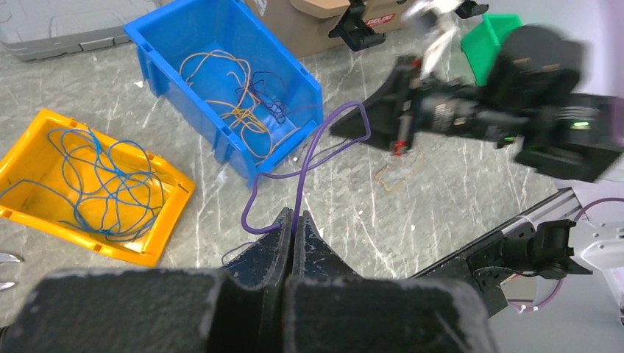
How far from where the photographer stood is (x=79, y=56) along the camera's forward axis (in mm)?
448

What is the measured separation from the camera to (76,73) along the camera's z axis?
17.37 inches

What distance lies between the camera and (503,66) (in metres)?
0.270

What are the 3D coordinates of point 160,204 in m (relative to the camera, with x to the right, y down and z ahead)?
(-0.205, 0.036, 0.429)

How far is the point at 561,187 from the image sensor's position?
2.457 ft

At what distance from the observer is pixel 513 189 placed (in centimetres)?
68.6

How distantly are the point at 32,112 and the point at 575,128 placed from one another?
0.624 meters

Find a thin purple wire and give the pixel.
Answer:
(312, 147)

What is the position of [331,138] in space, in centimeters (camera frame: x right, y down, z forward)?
(3.6, -7.0, 55.8)

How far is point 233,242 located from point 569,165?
0.406m

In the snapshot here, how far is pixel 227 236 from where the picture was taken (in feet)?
1.502

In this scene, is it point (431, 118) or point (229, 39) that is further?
point (229, 39)

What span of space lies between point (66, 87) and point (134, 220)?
20.9cm

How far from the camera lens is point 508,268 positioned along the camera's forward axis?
59.3cm

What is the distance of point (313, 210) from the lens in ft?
1.682

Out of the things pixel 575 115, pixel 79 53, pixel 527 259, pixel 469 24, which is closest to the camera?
pixel 575 115

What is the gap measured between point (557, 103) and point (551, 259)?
344 mm

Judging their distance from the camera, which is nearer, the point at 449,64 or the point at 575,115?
the point at 575,115
